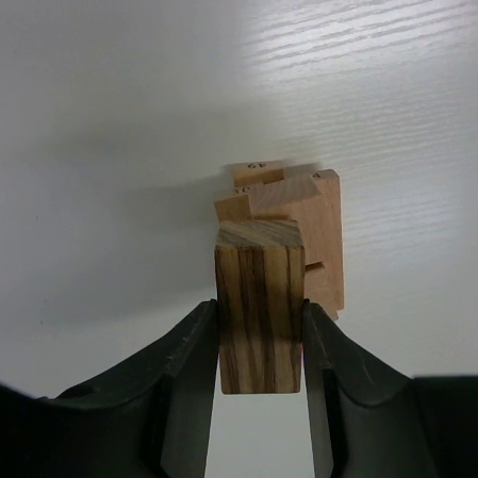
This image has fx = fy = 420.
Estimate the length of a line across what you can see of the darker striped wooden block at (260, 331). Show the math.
Actual span ≈ 6.2 cm
Edges: (260, 221), (260, 392)
Span in the image = 392 - 221 = 171 px
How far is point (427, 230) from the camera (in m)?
0.243
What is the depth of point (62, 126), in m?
0.194
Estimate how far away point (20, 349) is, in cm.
24.8
